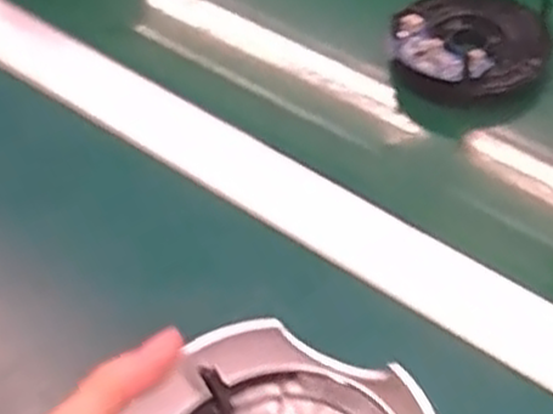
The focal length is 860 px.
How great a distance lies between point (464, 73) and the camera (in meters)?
0.491

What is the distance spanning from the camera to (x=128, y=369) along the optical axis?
30.0cm

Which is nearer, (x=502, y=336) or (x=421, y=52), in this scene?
(x=502, y=336)

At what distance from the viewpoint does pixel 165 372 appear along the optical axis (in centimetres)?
30.9

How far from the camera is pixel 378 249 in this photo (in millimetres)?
450

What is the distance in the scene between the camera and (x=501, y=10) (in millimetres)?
544

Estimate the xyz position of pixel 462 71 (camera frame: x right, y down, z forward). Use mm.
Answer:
(109, -80, 493)

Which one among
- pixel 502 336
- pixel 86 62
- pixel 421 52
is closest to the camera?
pixel 502 336

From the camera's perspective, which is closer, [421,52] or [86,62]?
[421,52]

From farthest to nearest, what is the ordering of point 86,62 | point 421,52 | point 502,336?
1. point 86,62
2. point 421,52
3. point 502,336

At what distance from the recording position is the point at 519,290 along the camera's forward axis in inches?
16.73

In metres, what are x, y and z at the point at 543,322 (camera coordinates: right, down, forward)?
(0.129, 0.056, 0.407)

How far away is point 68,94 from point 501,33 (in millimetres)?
285

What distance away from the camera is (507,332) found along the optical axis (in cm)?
40.3

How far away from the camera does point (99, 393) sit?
0.973ft

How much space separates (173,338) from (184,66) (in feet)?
1.377

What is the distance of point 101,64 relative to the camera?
0.573m

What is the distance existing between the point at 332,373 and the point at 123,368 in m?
0.075

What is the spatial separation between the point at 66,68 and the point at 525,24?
30.1cm

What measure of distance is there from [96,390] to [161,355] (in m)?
0.023

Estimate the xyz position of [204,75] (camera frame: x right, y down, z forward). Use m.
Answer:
(-0.056, -0.105, 0.699)

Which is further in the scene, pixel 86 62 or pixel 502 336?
pixel 86 62

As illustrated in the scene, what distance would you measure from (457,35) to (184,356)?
317 millimetres
